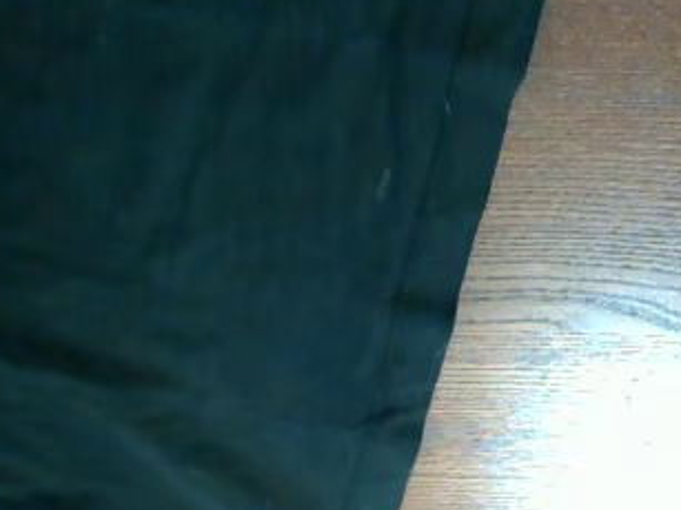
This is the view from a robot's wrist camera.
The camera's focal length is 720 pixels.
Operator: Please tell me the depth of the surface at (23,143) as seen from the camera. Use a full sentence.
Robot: Relative to the camera, the surface at (23,143) sits at a depth of 27cm.
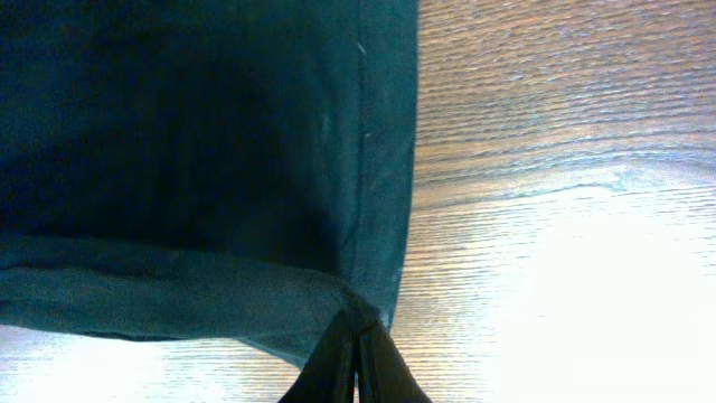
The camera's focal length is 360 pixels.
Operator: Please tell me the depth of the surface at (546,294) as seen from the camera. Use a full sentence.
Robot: Relative to the camera, the surface at (546,294) sits at a depth of 16cm.
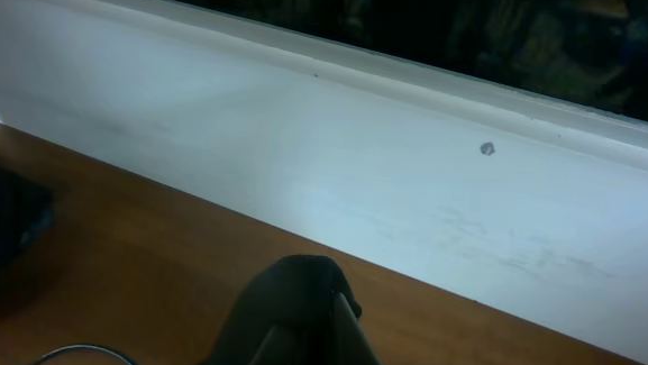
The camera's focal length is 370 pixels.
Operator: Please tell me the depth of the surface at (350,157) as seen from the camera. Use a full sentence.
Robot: Relative to the camera, the surface at (350,157) sits at a depth of 55cm.
